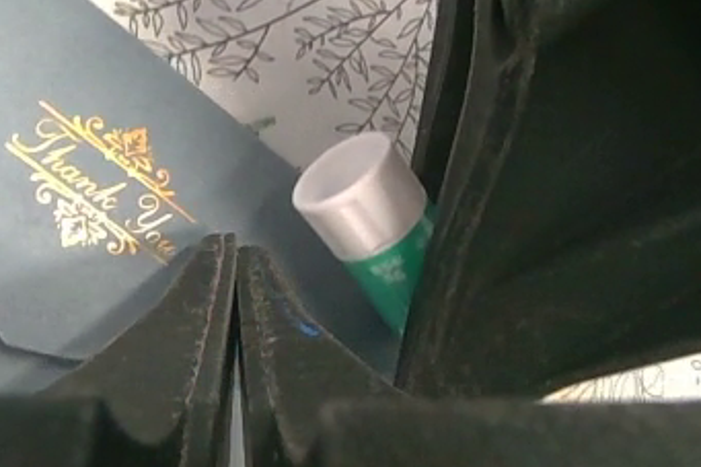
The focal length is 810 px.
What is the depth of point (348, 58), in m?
0.176
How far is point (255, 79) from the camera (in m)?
0.164
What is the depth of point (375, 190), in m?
0.131
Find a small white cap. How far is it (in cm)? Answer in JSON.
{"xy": [356, 196], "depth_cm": 13.0}
